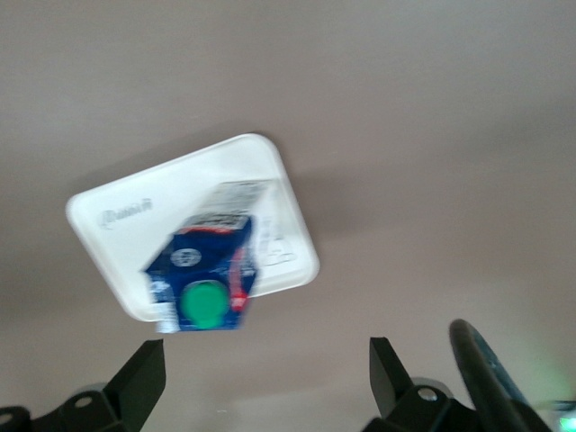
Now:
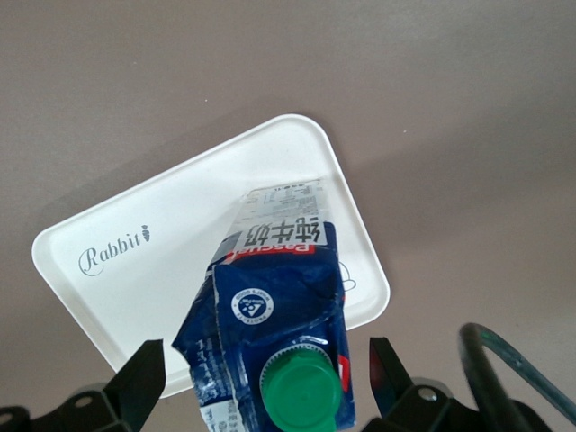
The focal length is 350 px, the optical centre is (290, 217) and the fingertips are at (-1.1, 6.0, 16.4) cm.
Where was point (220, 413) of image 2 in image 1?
[164, 308]
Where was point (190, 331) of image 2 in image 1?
[154, 265]
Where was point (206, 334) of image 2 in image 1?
[163, 267]
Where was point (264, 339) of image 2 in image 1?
[188, 274]
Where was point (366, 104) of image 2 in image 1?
[308, 131]
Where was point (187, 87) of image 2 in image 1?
[182, 106]
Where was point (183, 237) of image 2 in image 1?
[173, 209]
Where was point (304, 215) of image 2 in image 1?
[241, 208]
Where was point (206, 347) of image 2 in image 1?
[161, 274]
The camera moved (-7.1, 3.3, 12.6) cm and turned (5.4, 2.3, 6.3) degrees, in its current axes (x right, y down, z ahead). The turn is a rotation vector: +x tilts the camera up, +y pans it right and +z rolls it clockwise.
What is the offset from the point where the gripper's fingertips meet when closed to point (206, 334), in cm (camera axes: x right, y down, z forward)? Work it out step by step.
In image 1: (163, 267)
Lens distortion: small
With the camera's turn undone = (163, 267) rotated by (-5.4, -2.3, -6.3) degrees = (152, 317)
Parallax in x = 152 - 206 = -54 px
Pixels from centre = 152 - 290 = -138 px
Depth = (focal length * move right - pixels from centre * move ahead) / parallax = (350 * (-7.1) - (-138) * 12.6) / (-54) = (-2485 - (-1738.8)) / (-54) = -746.2 / (-54) = 13.8 cm
Right of the camera = (x - centre x) * depth / focal length = (206 - 290) * 13.8 / 350 = -3.3 cm
Down from the camera = (y - centre y) * depth / focal length = (334 - 217) * 13.8 / 350 = 4.6 cm
Offset = (right, down, depth) - fingertips = (-3.3, 4.6, 13.8) - (-1.1, 6.0, 16.4) = (-2.2, -1.4, -2.6) cm
Would the fingertips close on that exact spot? maybe
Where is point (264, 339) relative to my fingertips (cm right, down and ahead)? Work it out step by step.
In image 1: (188, 274)
Lens distortion: small
With the camera's turn undone = (188, 274) rotated by (-5.4, -2.3, -6.3) degrees = (179, 322)
Parallax in x = 179 - 264 = -85 px
Pixels from centre = 179 - 290 = -111 px
Depth = (focal length * move right - pixels from centre * move ahead) / parallax = (350 * (-7.1) - (-111) * 12.6) / (-85) = (-2485 - (-1398.6)) / (-85) = -1086.4 / (-85) = 12.8 cm
Right of the camera = (x - centre x) * depth / focal length = (264 - 290) * 12.8 / 350 = -1.0 cm
Down from the camera = (y - centre y) * depth / focal length = (339 - 217) * 12.8 / 350 = 4.5 cm
Offset = (right, down, depth) - fingertips = (-1.0, 4.5, 12.8) - (-1.1, 6.0, 16.4) = (0.1, -1.5, -3.6) cm
Would the fingertips close on that exact spot? no
